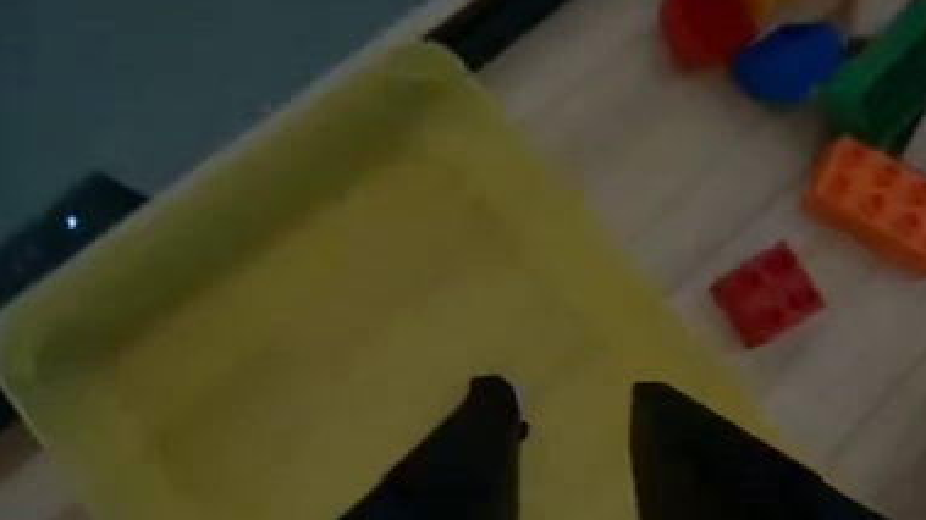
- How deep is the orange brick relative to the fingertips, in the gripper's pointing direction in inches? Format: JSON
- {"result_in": 9.0}
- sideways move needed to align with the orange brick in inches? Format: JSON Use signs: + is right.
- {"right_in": 5.6}
